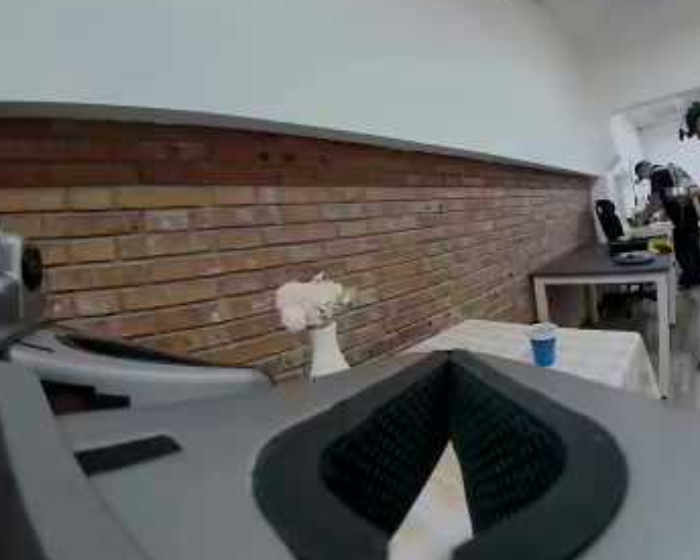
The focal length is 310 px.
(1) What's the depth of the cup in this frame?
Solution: Estimated at 0.62 meters.
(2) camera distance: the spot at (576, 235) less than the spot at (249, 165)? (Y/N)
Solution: N
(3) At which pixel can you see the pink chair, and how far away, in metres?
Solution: I can't tell, because I don't see any pink chair.
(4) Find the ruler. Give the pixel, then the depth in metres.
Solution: I can't tell, because I don't see any ruler.
